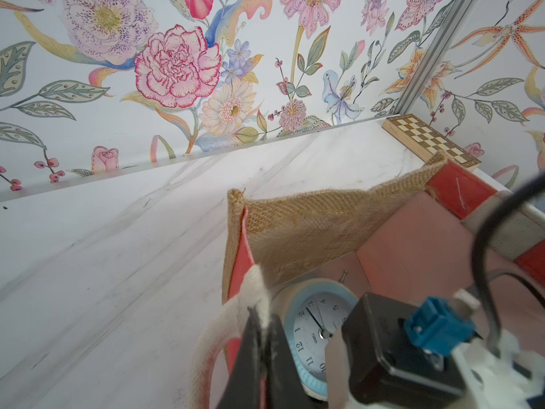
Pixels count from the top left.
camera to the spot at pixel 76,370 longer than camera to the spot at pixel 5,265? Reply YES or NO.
NO

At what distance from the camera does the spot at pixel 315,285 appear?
7.4 in

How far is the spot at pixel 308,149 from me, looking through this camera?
22.8 in

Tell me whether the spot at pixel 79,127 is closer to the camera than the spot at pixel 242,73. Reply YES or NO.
YES

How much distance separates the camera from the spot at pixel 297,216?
6.1 in

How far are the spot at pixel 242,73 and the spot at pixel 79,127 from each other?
12.3 in

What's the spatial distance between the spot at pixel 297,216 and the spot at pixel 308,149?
17.9 in

